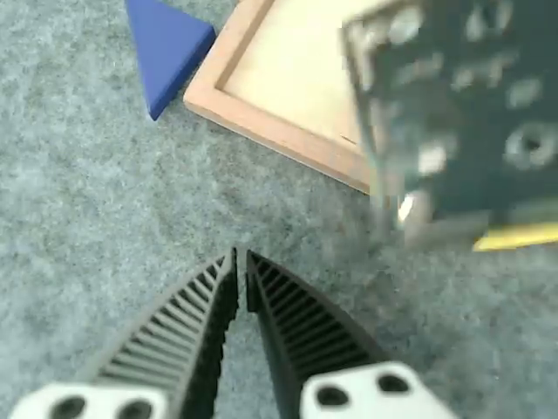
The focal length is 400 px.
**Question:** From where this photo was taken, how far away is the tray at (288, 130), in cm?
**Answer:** 14

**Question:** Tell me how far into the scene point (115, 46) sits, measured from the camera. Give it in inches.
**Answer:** 6

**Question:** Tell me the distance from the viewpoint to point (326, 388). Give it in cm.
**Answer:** 7

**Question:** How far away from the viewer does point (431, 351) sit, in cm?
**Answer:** 13

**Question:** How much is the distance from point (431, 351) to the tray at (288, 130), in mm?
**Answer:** 91

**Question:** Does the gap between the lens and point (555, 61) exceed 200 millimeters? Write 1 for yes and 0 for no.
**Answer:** 0

